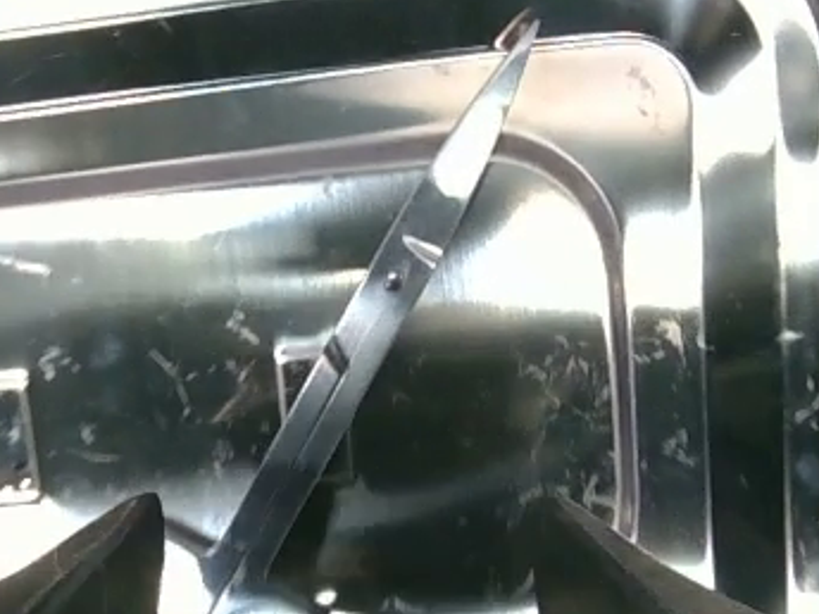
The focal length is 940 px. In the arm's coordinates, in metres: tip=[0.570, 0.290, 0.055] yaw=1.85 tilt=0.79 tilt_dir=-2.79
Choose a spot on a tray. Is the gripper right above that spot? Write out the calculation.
Tray: at (5, 236)
Going straight down, the gripper lands at: (359, 488)
Gap right in the picture ~ -0.066 m
Gap up in the picture ~ 0.047 m
Picture right, in the arm's axes = (cos(yaw), sin(yaw)) = (cos(1.85), sin(1.85)) = (-0.276, 0.961)
Picture up, in the arm's axes = (-sin(yaw), cos(yaw)) = (-0.961, -0.276)
Move = gap right * picture right + gap up * picture up = -0.066 * (-0.276, 0.961) + 0.047 * (-0.961, -0.276) = (-0.027, -0.076) m
Target = tip + move = (0.570, 0.290) + (-0.027, -0.076) = (0.543, 0.214) m
Length of the move = sqrt((-0.027)**2 + (-0.076)**2) = 0.081 m
Lined up (within 0.02 m)? 0.081 >= 0.02, so no
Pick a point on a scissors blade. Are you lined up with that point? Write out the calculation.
Scissors blade: at (417, 239)
Going straight down, the gripper lands at: (359, 488)
Gap right in the picture ~ 0.011 m
Gap up in the picture ~ 0.046 m
Picture right, in the arm's axes = (cos(yaw), sin(yaw)) = (cos(1.85), sin(1.85)) = (-0.276, 0.961)
Picture up, in the arm's axes = (-sin(yaw), cos(yaw)) = (-0.961, -0.276)
Move = gap right * picture right + gap up * picture up = 0.011 * (-0.276, 0.961) + 0.046 * (-0.961, -0.276) = (-0.047, -0.002) m
Target = tip + move = (0.570, 0.290) + (-0.047, -0.002) = (0.523, 0.288) m
Length of the move = sqrt((-0.047)**2 + (-0.002)**2) = 0.047 m
Lined up (within 0.02 m)? 0.047 >= 0.02, so no
